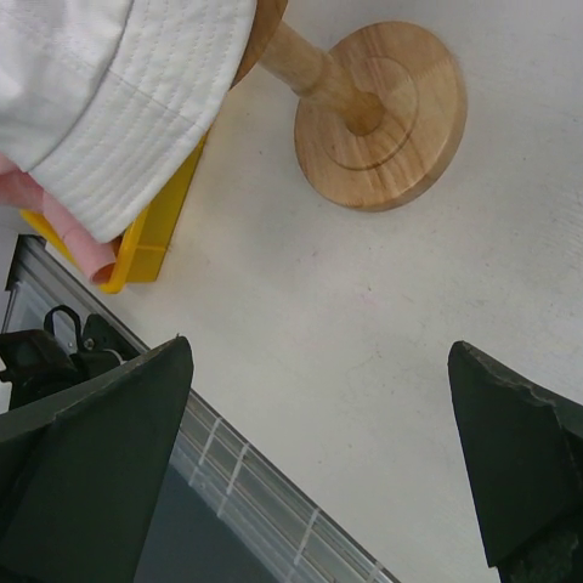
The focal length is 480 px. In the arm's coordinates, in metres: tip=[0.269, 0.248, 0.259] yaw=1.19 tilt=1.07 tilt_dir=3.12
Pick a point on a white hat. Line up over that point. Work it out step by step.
White hat: at (97, 94)
Where the gripper would land: (506, 343)
Error right in the image ≈ -0.116 m
Error up in the image ≈ 0.112 m
Image right, in the arm's axes = (cos(yaw), sin(yaw)) = (cos(1.19), sin(1.19)) = (0.372, 0.928)
Image up, in the arm's axes = (-sin(yaw), cos(yaw)) = (-0.928, 0.372)
Move = error right · image right + error up · image up = -0.116 · (0.372, 0.928) + 0.112 · (-0.928, 0.372) = (-0.147, -0.066) m
Target = tip + move = (0.269, 0.248) + (-0.147, -0.066) = (0.122, 0.182) m
Length of the move = √((-0.147)² + (-0.066)²) = 0.161 m
Lined up before the move (within 0.02 m)? 0.161 ≥ 0.02, so no
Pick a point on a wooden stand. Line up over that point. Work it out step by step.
Wooden stand: at (380, 118)
Where the gripper would land: (506, 343)
Error right in the image ≈ -0.084 m
Error up in the image ≈ 0.178 m
Image right, in the arm's axes = (cos(yaw), sin(yaw)) = (cos(1.19), sin(1.19)) = (0.372, 0.928)
Image up, in the arm's axes = (-sin(yaw), cos(yaw)) = (-0.928, 0.372)
Move = error right · image right + error up · image up = -0.084 · (0.372, 0.928) + 0.178 · (-0.928, 0.372) = (-0.196, -0.012) m
Target = tip + move = (0.269, 0.248) + (-0.196, -0.012) = (0.073, 0.236) m
Length of the move = √((-0.196)² + (-0.012)²) = 0.196 m
Lined up before the move (within 0.02 m)? 0.196 ≥ 0.02, so no
